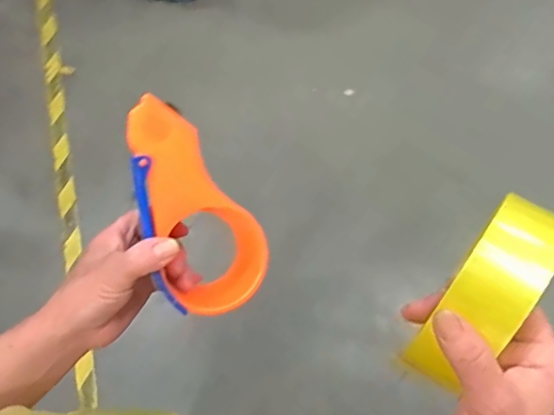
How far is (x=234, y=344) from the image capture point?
1.289m

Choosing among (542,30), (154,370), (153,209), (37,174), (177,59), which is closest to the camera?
(153,209)

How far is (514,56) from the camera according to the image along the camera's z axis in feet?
6.978

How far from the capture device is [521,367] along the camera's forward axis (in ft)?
0.991

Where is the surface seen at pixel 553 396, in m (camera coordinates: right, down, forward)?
(0.144, 0.099, 0.291)

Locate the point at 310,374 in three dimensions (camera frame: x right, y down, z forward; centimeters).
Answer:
(7.7, 39.2, 125.3)

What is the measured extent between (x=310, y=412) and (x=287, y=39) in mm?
1461

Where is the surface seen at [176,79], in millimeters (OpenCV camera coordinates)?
(-360, -457, 1880)

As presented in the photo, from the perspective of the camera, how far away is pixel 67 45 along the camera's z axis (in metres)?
1.783

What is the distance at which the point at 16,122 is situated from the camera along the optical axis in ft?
5.321

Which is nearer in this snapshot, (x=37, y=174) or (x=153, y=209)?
(x=153, y=209)

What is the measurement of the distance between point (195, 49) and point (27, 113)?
618mm

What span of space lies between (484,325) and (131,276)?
0.213 metres

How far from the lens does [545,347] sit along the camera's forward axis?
301 mm

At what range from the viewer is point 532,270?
0.980 feet

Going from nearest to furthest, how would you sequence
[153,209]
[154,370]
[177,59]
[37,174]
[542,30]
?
[153,209] → [154,370] → [37,174] → [177,59] → [542,30]

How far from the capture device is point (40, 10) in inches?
71.98

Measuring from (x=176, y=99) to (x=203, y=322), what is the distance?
913 millimetres

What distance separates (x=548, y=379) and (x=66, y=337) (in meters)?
0.294

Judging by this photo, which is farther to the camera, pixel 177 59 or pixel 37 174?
pixel 177 59

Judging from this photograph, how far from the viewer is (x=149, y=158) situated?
13.48 inches

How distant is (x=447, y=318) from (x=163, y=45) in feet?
5.792

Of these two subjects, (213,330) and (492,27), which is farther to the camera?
(492,27)
